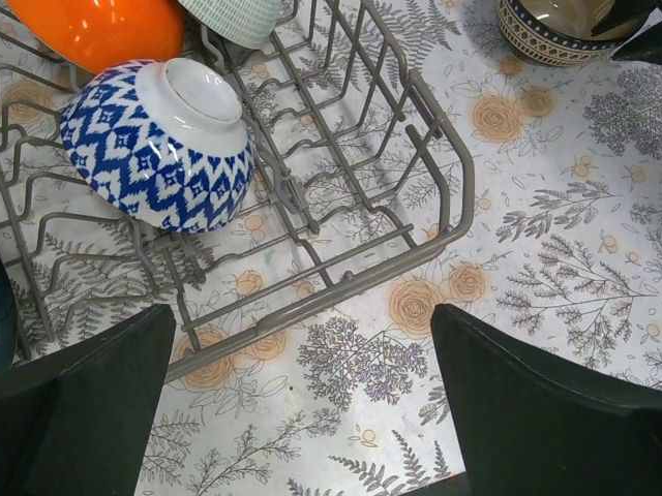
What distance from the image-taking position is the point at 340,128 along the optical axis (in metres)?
0.347

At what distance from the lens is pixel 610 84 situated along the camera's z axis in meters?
0.390

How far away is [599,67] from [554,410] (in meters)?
0.414

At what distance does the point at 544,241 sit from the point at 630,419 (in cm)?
30.3

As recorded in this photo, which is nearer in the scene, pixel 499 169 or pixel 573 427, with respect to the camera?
pixel 573 427

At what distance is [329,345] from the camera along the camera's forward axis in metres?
0.296

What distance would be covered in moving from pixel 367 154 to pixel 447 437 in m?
0.207

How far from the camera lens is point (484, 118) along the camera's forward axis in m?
0.365

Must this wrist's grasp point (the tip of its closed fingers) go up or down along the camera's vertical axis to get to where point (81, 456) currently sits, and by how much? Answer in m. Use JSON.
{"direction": "down", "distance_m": 0.021}

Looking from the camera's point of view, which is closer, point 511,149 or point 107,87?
point 107,87

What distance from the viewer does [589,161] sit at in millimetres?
363

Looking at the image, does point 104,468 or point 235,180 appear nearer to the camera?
point 104,468

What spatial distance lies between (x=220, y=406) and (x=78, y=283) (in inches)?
4.96

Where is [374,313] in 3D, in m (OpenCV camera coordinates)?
(0.030, 0.045, 0.306)

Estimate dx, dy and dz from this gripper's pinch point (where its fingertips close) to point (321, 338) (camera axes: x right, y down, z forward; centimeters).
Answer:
(0.2, 4.0, 14.8)

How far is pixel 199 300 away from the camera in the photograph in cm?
29.5

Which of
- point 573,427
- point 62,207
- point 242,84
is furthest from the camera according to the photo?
point 242,84

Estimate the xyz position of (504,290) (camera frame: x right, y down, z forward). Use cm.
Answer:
(12.3, 3.1, 32.2)

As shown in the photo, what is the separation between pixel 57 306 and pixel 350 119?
0.816ft

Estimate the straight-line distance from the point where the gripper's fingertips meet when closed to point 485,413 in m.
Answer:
0.065

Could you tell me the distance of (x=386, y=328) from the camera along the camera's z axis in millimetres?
304

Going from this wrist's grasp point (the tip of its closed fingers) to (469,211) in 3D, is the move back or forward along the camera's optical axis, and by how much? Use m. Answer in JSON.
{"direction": "forward", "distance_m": 0.078}

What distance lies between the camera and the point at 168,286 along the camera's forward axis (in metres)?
0.289

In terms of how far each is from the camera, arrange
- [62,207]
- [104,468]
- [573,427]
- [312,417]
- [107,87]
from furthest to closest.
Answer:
[62,207], [312,417], [107,87], [104,468], [573,427]

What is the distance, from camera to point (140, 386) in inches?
4.56

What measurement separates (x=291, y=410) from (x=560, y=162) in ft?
0.921

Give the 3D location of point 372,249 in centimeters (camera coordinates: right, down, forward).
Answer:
(3.0, 0.1, 32.0)
